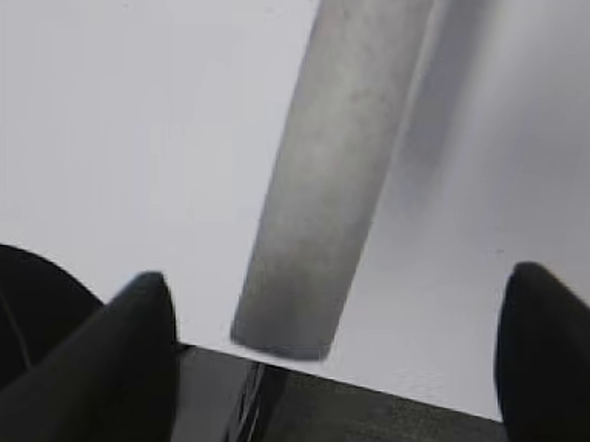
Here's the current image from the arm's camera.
Q1. What's the length of the vector from the spot at [287, 28] to the spot at [572, 11]? [inches]
A1. 3.9 in

Q2. Which of these two is further from the camera: the spot at [287, 28], the spot at [339, 57]?
A2. the spot at [287, 28]

Q3. Report the depth value at the spot at [131, 293]. [inches]
A3. 4.3 in

Q4. How far is the spot at [412, 342] from the spot at [339, 57]? [inches]
A4. 8.3 in

Q5. For the spot at [256, 140] and the spot at [145, 421], which is farther from the camera?
A5. the spot at [256, 140]

Q6. What's the depth to the spot at [412, 342]? [inches]
A6. 12.2 in

